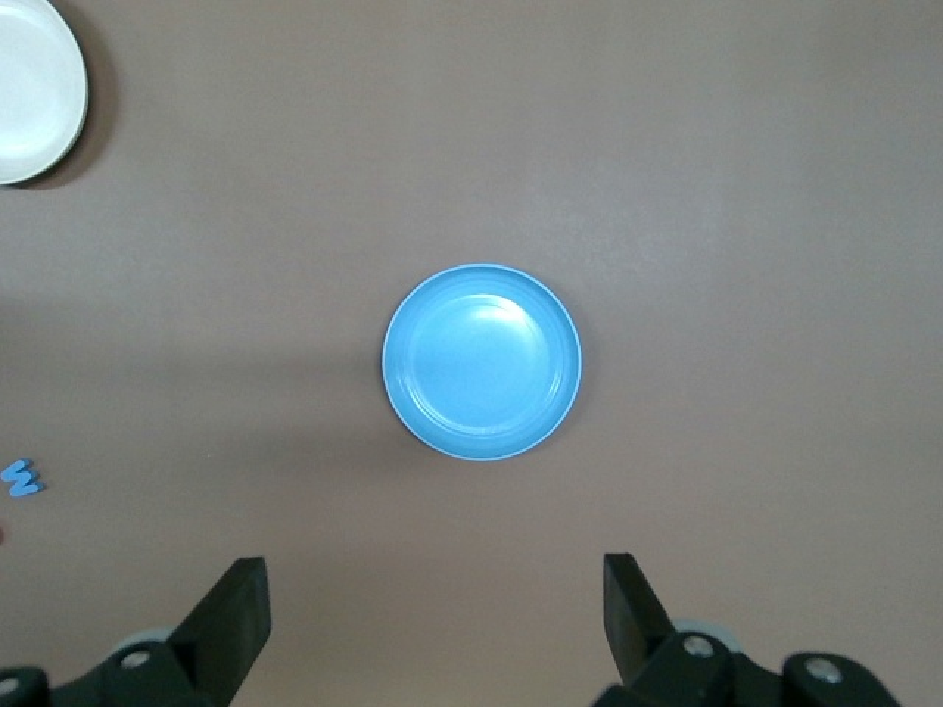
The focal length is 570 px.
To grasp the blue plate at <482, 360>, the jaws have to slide right.
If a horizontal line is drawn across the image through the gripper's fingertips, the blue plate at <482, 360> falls above it.
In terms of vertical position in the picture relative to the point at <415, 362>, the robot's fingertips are further down.
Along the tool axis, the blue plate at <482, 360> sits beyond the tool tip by 42 cm.
